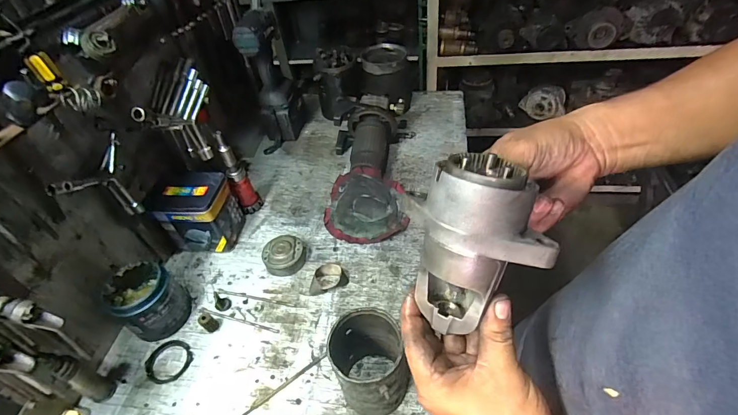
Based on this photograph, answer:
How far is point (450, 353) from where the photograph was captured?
33.3 cm

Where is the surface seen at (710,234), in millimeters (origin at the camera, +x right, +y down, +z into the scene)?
(207, 16, 227)

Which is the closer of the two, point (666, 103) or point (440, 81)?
point (666, 103)

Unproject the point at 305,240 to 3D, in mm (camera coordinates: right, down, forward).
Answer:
(-122, 64, 722)

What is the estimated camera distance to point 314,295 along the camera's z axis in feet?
2.07

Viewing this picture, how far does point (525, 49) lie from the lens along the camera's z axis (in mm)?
1468

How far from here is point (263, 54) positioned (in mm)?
797

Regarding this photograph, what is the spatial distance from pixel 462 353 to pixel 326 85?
2.500ft

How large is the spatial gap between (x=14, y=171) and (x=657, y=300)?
64.0 cm

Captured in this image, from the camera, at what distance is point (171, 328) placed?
2.014 ft

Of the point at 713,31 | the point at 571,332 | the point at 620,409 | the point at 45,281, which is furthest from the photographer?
the point at 713,31

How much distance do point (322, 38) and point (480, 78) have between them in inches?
31.92

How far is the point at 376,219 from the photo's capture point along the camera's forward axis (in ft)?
2.38

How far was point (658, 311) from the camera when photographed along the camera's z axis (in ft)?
0.83

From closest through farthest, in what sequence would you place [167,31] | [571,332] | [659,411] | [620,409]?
[659,411], [620,409], [571,332], [167,31]

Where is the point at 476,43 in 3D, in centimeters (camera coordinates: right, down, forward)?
(42.7, -64.9, 148.2)

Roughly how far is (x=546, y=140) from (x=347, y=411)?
1.383 ft

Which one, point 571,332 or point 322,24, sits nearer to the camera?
point 571,332

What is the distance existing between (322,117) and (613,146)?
0.76 metres

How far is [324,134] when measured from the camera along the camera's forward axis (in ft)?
3.13

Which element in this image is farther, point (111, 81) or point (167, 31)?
point (167, 31)

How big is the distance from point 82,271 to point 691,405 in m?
0.69

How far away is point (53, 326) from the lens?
37.5cm
